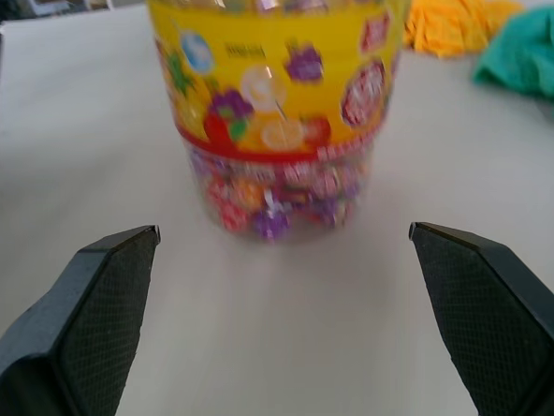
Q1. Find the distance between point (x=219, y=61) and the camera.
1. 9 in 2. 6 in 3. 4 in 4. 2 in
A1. 2

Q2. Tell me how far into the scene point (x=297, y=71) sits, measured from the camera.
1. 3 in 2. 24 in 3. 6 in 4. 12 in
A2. 3

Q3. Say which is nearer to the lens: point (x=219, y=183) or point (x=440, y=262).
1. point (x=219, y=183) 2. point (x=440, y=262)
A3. 2

